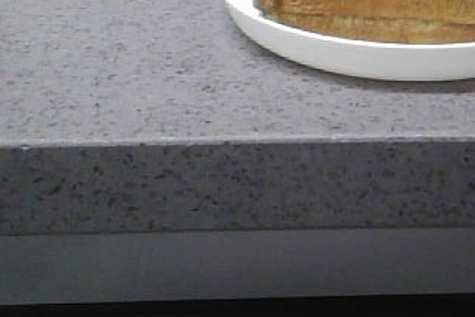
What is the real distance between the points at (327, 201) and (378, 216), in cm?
2.0
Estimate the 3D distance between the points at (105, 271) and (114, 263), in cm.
0.6
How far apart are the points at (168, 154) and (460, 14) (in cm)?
12.6
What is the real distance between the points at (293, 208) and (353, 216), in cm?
2.2
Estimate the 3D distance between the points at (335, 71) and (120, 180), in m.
0.09
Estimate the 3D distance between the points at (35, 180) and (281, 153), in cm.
8.9
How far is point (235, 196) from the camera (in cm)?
27.0
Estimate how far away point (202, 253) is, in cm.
30.3
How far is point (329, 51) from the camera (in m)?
0.29
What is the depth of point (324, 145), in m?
0.26
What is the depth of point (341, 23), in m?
0.31
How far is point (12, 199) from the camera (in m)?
0.27
